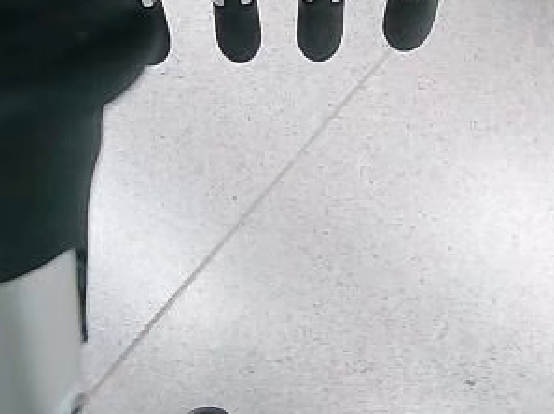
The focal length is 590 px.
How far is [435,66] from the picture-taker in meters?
0.54

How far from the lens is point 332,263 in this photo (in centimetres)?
49.6

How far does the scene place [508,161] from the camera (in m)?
0.52

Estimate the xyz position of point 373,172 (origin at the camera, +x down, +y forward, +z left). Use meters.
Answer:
(-0.030, 0.514, -0.084)

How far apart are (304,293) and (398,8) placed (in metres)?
0.35

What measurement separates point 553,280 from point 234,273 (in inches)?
10.32

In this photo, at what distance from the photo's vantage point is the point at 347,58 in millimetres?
536

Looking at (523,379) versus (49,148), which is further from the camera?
(523,379)

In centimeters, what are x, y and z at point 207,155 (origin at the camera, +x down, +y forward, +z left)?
(-4.5, 51.2, 6.1)

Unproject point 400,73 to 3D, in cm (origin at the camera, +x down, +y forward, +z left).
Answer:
(-12.0, 53.4, -11.0)

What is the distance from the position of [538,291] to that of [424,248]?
96mm

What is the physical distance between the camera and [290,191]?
508 mm

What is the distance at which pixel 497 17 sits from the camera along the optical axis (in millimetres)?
547

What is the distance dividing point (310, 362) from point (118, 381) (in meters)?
0.15

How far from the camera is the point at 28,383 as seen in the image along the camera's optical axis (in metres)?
0.07

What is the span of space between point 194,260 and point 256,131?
0.413 ft

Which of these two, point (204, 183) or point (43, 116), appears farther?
point (204, 183)

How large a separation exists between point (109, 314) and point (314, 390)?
17.8cm

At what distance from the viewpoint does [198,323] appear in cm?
48.2

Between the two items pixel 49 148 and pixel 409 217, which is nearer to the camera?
pixel 49 148

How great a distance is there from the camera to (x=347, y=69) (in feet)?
1.75
